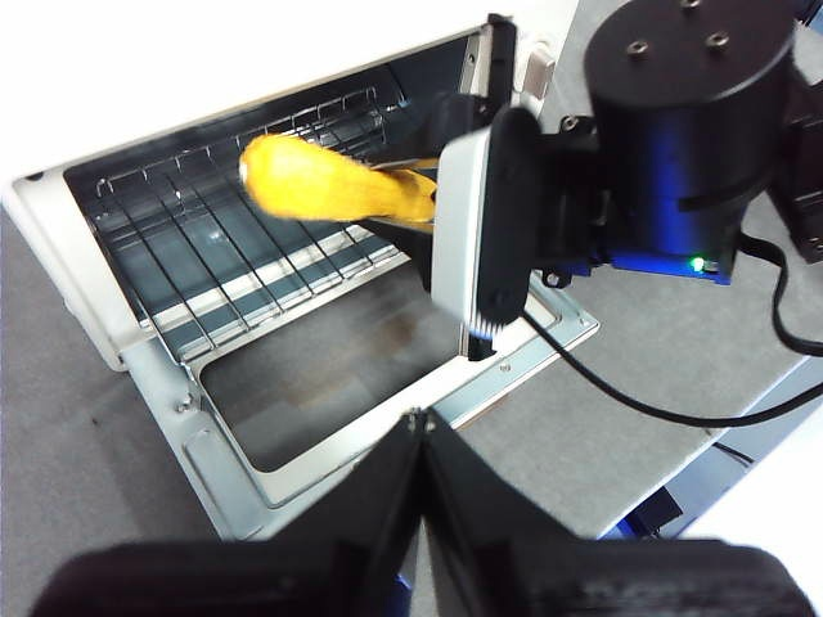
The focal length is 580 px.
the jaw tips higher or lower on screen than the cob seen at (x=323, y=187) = lower
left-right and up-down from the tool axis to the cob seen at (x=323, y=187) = left: 4 centimetres, up: 4 centimetres
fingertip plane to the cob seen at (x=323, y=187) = 12 centimetres
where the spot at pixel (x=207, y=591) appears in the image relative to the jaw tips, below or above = below
